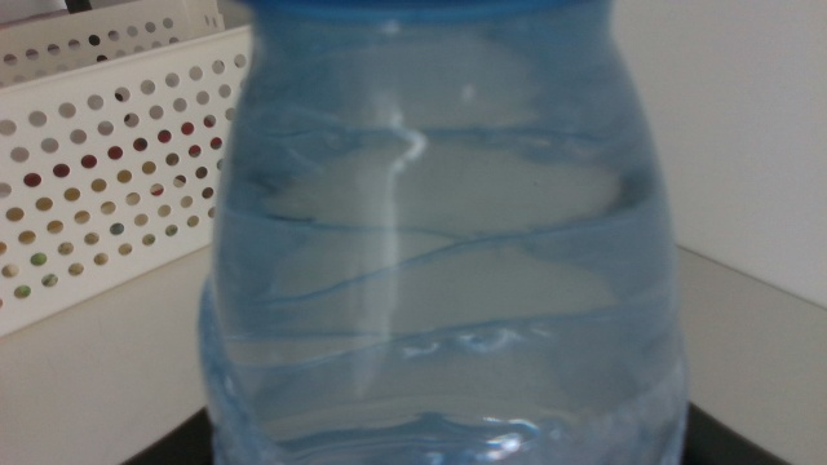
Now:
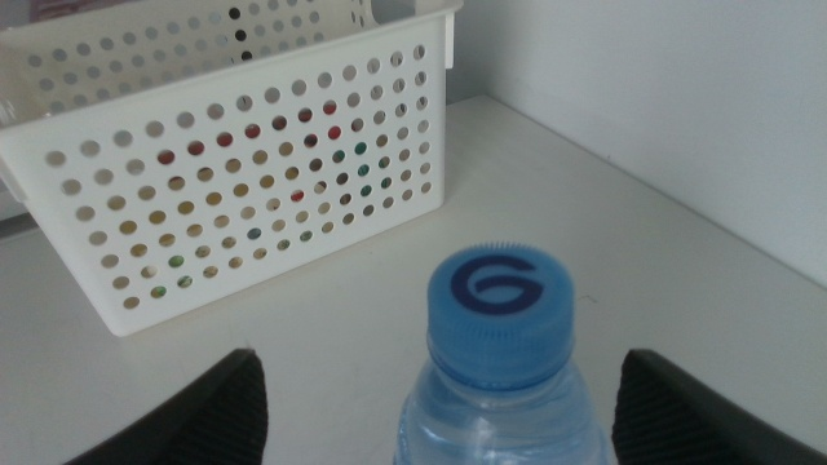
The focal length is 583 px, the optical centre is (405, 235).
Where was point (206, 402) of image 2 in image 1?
on the gripper
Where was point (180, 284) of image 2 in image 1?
[44, 282]
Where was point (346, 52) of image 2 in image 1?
[190, 55]
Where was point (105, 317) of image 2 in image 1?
out of view
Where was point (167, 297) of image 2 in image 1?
[32, 295]
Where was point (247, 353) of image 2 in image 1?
on the gripper
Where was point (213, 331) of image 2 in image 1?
[81, 323]
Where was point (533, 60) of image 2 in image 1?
hidden
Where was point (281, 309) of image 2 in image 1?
[149, 298]
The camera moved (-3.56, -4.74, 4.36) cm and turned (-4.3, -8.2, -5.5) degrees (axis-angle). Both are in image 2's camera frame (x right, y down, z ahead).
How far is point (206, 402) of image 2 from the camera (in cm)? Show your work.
Same point in image 1: it moves with the camera, so can't triangulate
Depth by eye ≈ 9.2 cm
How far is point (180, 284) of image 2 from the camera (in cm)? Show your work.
Same point in image 1: (44, 282)
Lens distortion: small
Without the rotation = (44, 282) rotated by (4.3, 8.2, 5.5) degrees = (150, 208)
Parallax in y = 208 - 284 = -76 px
Pixels from centre = 208 - 235 = -27 px
Depth = (focal length * move down - pixels from centre * move ahead) / parallax = (583 * (-4.74) - (-27) * 4.36) / (-76) = (-2763.42 - (-117.72)) / (-76) = -2645.7 / (-76) = 34.8 cm
